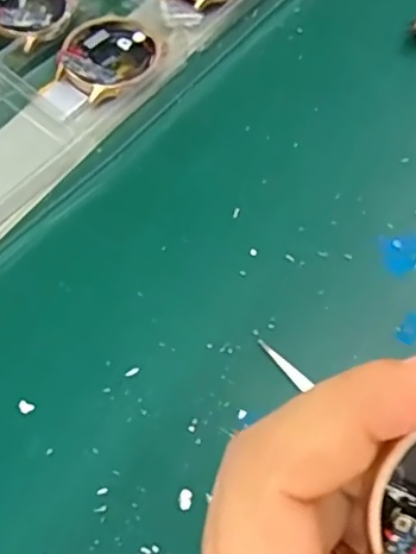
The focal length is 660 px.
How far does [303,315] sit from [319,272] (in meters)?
0.02

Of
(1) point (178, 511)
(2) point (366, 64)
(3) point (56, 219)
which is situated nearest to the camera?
(1) point (178, 511)

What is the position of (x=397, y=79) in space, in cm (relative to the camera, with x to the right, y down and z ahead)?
(8.6, -9.0, 30.3)

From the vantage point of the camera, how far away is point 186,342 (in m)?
0.25

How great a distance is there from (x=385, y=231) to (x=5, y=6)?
210 millimetres

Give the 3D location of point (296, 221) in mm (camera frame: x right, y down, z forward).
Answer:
(36, -23, 272)

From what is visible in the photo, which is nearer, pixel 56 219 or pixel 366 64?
pixel 56 219

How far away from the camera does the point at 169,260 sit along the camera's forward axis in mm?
266

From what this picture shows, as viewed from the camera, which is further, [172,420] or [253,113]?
[253,113]

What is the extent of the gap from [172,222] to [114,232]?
0.080 feet

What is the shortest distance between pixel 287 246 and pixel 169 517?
4.43 inches

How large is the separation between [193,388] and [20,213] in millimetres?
105

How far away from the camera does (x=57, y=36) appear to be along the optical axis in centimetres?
30.7

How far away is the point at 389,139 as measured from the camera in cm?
28.9

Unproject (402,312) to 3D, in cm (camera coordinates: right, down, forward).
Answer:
(7.4, 1.3, 25.4)

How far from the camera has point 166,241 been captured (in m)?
0.27

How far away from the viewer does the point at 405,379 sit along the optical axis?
114 mm

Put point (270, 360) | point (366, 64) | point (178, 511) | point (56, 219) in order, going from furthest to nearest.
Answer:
point (366, 64) → point (56, 219) → point (270, 360) → point (178, 511)

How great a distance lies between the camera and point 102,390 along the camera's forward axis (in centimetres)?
24.2

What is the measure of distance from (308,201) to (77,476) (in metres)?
0.14

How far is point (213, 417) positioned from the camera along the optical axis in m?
0.24

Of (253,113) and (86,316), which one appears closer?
(86,316)

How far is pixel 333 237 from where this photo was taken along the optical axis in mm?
268
